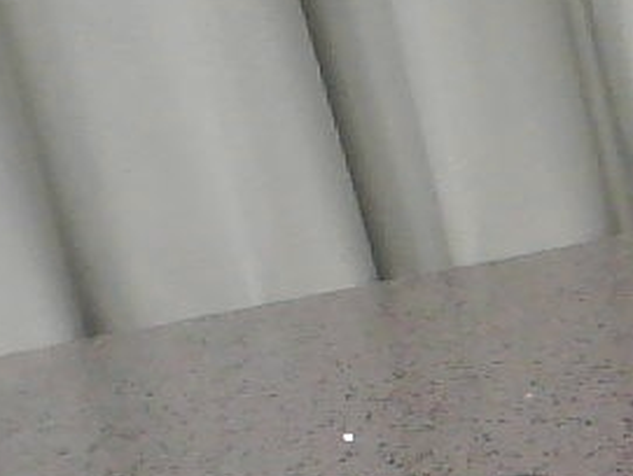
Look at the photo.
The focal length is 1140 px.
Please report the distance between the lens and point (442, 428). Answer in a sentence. Looking through the camera, point (442, 428) is about 0.437 meters away.
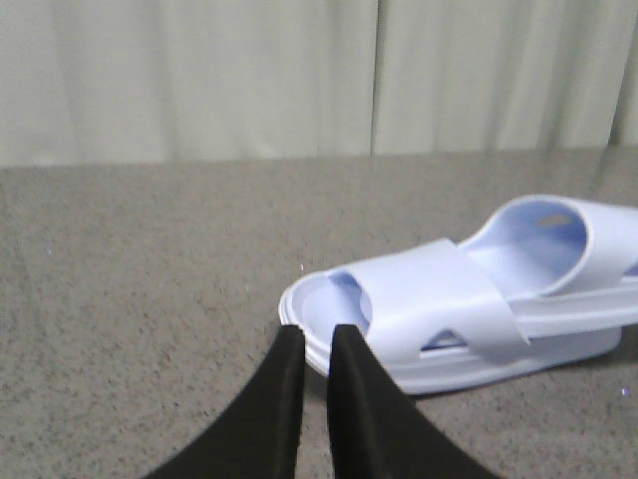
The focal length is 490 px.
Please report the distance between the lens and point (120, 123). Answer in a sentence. Looking through the camera, point (120, 123) is about 0.547 meters away.
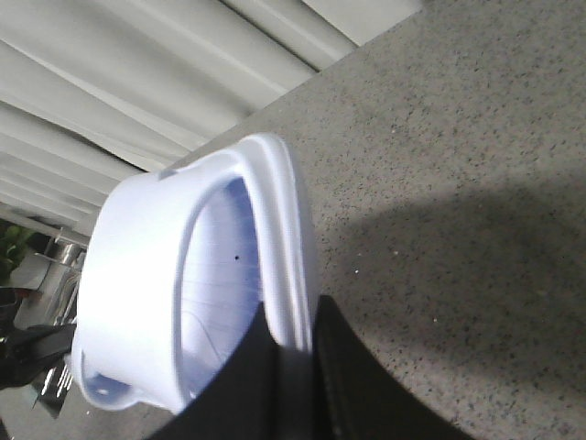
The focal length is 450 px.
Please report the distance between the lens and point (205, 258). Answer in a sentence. Looking through the camera, point (205, 258) is about 0.166 meters away.
